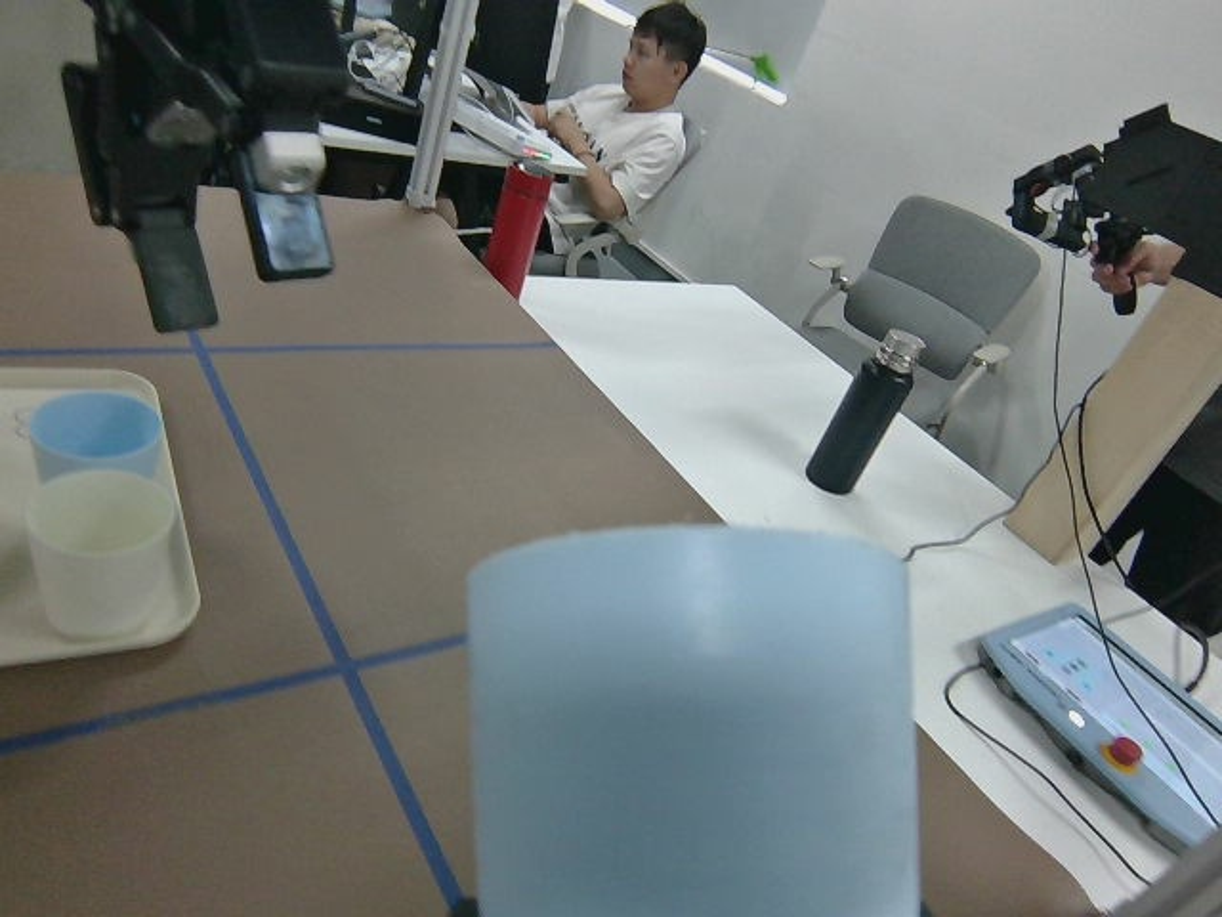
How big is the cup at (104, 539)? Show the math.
True size ~ 9.9 cm
Edge pixels: (93, 471), (120, 633)
Size in the image = sqrt((120 - 93)**2 + (633 - 471)**2) = 164 px
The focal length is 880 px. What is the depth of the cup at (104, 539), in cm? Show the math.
Depth = focal length * true size / size in the image = 880 * 9.9 / 164 = 53.1 cm
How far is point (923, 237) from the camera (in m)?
2.55
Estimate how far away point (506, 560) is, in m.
0.13
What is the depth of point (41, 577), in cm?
51.2
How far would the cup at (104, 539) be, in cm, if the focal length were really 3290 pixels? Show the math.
Depth = focal length * true size / size in the image = 3290 * 9.9 / 164 = 198.6 cm
